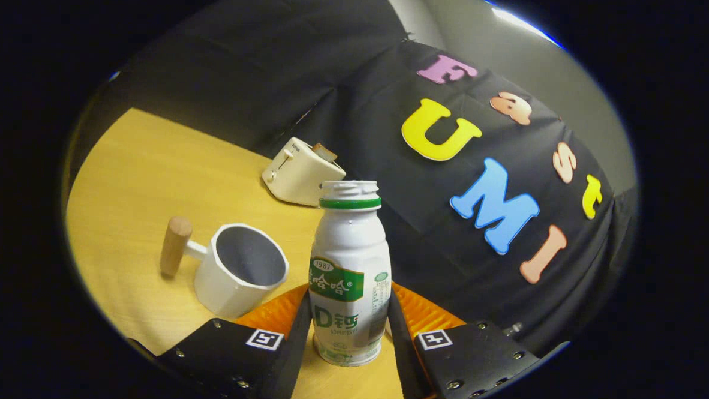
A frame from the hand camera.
Quick one: depth of the bottle at 349,273 in cm? Digits only. Answer: 9.9
The cream toaster at 297,173 vs the spot at pixel 366,173: is the first one nearer the camera? Yes or no? Answer: yes
what is distance of the spot at pixel 350,339 to the camera
(in cm) Digits only. Answer: 10.1
Guess how far the spot at pixel 366,176 is from the lens. (in cm) Digits only. Answer: 102.9
Please compare the spot at pixel 361,65 and the spot at pixel 337,251 and say which is nearer to the camera. Answer: spot at pixel 337,251
